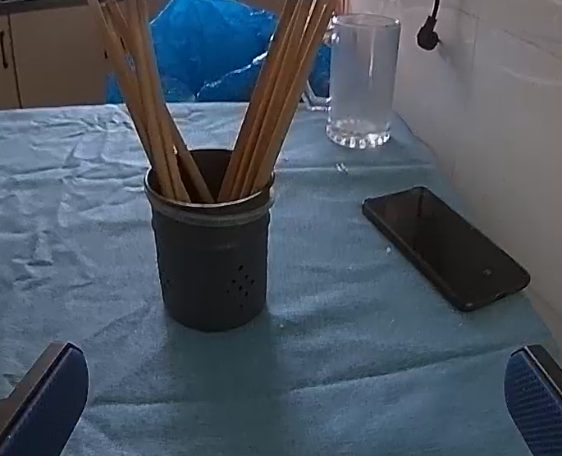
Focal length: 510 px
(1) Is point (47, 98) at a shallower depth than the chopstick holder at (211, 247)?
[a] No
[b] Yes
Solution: [a]
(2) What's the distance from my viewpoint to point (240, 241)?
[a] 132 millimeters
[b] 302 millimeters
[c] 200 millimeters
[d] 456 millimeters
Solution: [b]
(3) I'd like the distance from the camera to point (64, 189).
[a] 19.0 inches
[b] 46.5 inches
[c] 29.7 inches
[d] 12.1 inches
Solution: [a]
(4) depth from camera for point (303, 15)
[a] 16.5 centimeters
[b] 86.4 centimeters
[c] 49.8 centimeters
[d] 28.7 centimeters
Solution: [d]
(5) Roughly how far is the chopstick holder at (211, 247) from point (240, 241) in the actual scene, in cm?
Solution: 1.8 centimeters
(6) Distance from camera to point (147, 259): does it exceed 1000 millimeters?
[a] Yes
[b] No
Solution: [b]
